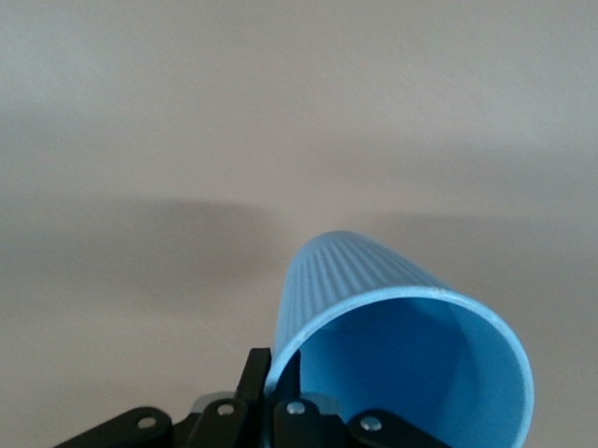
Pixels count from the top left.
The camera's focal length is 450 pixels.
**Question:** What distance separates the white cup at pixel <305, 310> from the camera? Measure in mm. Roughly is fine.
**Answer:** I can't tell, because I don't see any white cup.

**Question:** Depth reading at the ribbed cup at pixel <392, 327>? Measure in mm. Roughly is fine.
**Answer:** Its depth is about 241 millimetres.

